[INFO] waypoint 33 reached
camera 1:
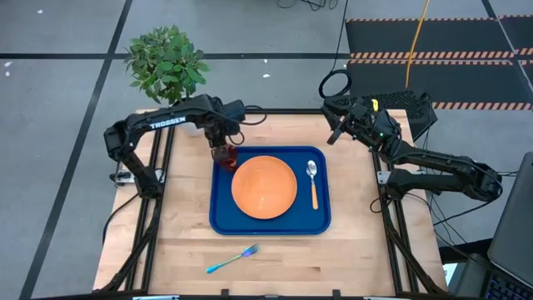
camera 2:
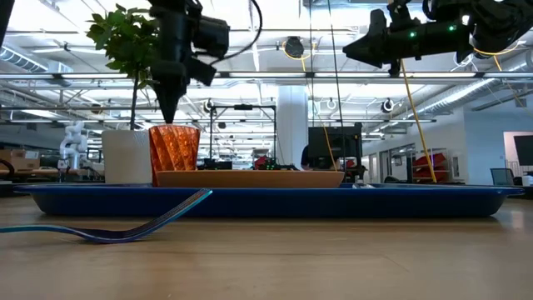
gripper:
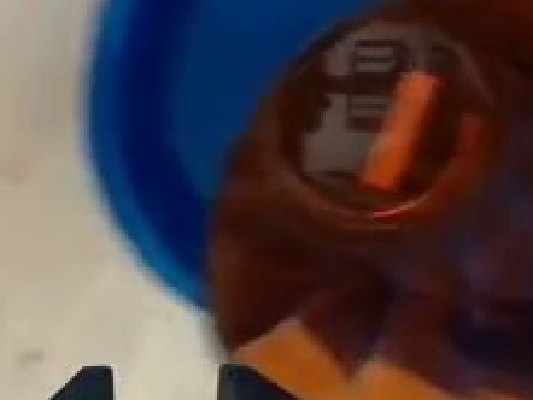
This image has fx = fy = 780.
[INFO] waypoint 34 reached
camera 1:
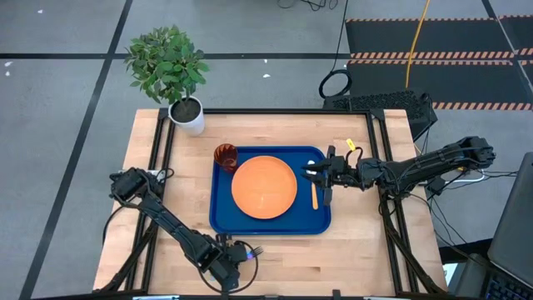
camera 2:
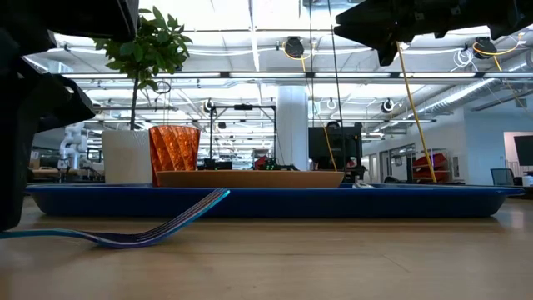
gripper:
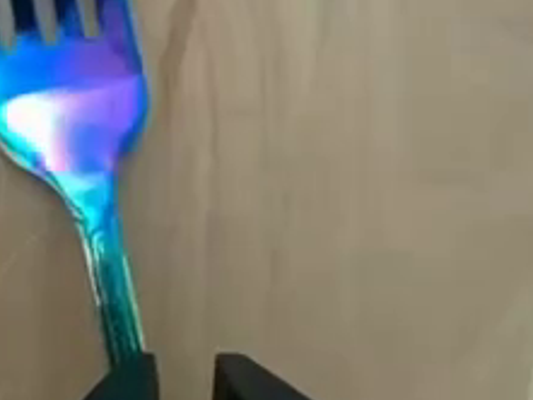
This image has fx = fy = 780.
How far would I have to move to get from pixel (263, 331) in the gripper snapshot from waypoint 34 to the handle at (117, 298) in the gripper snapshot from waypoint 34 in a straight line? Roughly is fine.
About 25 mm.

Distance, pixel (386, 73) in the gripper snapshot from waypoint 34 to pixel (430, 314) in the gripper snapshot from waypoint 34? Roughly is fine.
About 40 mm.

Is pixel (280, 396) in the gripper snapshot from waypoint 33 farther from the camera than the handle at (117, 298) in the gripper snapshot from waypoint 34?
No.

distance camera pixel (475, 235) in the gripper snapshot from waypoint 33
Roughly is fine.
About 127 mm.

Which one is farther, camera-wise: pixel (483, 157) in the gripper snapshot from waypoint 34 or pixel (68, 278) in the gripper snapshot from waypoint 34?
Pixel (483, 157) in the gripper snapshot from waypoint 34.

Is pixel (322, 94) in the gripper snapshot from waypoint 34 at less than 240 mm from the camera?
Yes.

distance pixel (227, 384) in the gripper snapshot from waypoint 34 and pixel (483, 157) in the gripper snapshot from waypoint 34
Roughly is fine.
About 68 mm.

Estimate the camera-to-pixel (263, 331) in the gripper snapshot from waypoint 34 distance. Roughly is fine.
About 125 mm.

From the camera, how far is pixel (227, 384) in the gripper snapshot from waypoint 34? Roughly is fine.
About 93 mm.

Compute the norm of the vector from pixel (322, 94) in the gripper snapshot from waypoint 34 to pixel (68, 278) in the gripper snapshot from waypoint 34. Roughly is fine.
About 51 mm.

